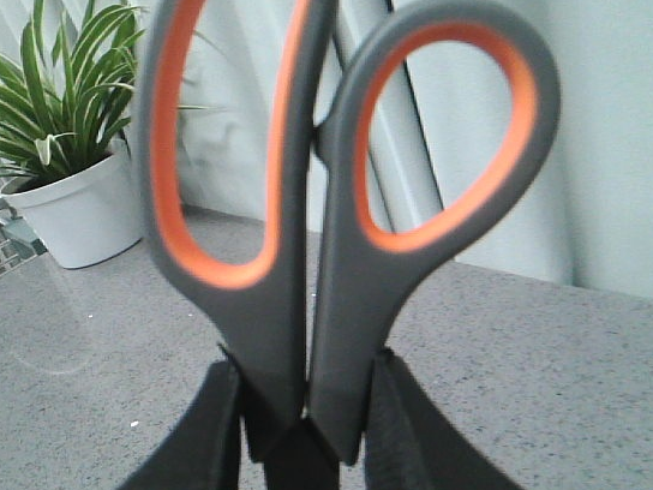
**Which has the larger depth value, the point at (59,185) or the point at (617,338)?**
the point at (59,185)

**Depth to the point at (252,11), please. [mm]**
around 619 mm

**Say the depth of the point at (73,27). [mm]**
around 865 mm

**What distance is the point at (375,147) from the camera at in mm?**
around 571 mm

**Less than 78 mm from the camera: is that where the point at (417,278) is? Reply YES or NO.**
NO

